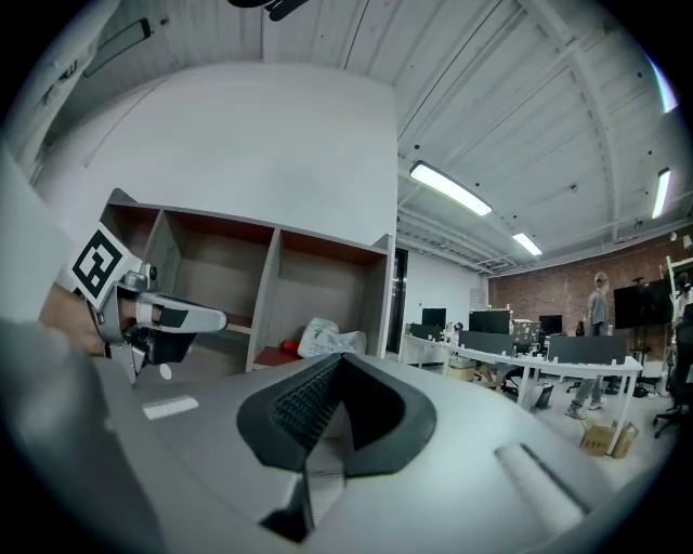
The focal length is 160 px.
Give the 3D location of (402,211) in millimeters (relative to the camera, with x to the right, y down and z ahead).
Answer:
(844, -962, 2329)

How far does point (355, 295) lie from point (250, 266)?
0.990ft

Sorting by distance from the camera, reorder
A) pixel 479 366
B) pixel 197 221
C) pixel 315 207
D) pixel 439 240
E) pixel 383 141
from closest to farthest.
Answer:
pixel 197 221 → pixel 315 207 → pixel 383 141 → pixel 479 366 → pixel 439 240

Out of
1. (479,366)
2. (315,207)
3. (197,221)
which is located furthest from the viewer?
(479,366)

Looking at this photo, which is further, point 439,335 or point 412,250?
point 412,250

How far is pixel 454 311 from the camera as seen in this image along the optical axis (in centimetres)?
352.6

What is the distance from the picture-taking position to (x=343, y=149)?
0.561m

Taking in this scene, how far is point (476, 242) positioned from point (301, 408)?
3.898 meters

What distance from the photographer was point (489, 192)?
1675 millimetres

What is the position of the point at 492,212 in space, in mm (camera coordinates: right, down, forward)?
(2384, -1019, 2066)

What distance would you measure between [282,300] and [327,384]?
36.5 cm

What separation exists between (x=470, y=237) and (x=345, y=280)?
3.427 m

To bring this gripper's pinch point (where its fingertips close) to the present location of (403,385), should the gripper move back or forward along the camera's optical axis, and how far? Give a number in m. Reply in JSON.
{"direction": "back", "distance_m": 0.045}

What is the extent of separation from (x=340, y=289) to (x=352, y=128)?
0.729 m

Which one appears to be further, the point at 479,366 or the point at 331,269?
the point at 479,366

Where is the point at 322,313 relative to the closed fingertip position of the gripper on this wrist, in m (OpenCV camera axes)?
(-0.060, 0.052, 0.328)

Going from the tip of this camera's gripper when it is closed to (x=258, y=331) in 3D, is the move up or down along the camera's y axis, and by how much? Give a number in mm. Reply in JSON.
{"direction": "down", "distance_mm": 55}

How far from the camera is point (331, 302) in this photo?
1.465 feet

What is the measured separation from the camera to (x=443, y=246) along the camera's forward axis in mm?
3252

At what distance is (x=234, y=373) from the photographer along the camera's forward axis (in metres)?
0.344

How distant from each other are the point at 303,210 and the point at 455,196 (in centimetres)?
176.2

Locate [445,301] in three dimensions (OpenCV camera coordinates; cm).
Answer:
(234.0, 63.5, 351.0)

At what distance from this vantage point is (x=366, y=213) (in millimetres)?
531

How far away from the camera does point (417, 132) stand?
125.0 cm

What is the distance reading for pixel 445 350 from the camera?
2205 millimetres

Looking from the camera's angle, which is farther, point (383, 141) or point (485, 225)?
point (485, 225)

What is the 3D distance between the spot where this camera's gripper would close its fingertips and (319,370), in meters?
0.026
